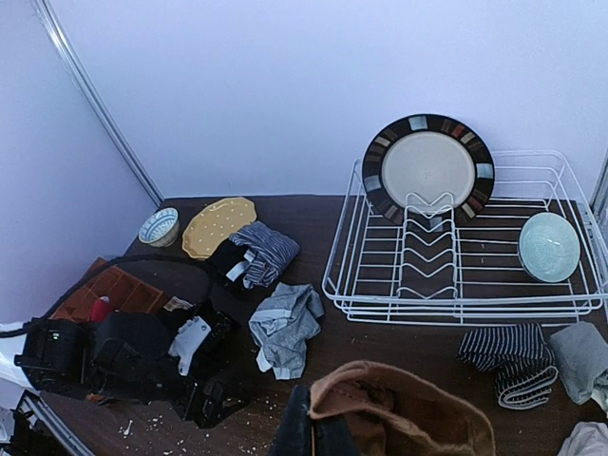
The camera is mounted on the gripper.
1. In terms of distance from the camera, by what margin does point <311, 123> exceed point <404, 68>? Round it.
Around 14 cm deeper.
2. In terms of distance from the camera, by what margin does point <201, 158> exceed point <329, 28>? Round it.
Around 32 cm deeper.
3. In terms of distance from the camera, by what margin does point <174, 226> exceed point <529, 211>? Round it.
Around 22 cm deeper.
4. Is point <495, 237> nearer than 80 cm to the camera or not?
Yep.
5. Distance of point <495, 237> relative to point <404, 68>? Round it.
Looks like 33 cm.
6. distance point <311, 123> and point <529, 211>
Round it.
It's about 47 cm.
